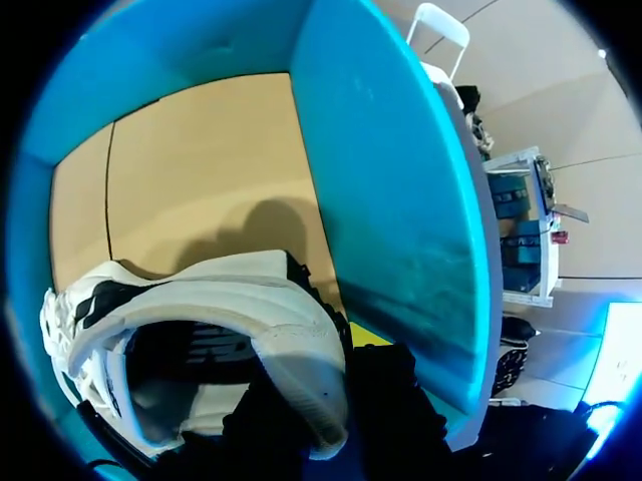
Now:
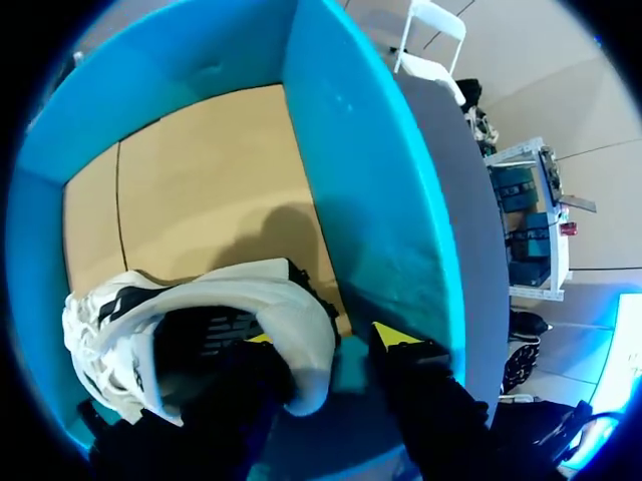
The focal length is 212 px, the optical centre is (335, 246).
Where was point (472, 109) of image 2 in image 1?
[470, 116]
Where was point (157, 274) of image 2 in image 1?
[143, 263]
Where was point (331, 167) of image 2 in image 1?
[343, 158]
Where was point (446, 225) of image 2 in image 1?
[478, 223]
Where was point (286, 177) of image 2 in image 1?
[289, 168]
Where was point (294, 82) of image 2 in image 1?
[303, 72]
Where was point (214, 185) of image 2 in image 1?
[211, 172]
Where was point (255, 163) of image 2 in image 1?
[256, 152]
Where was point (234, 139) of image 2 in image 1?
[235, 125]
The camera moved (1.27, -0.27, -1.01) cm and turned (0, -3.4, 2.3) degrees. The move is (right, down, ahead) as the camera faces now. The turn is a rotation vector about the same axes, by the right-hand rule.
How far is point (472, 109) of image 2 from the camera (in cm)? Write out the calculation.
Match in image 1: (470, 116)
Lens distortion: too large to triangulate
Depth by eye ≈ 96.8 cm
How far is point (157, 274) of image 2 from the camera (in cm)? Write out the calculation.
Match in image 1: (143, 263)
Lens distortion: too large to triangulate
Depth by eye ≈ 14.5 cm
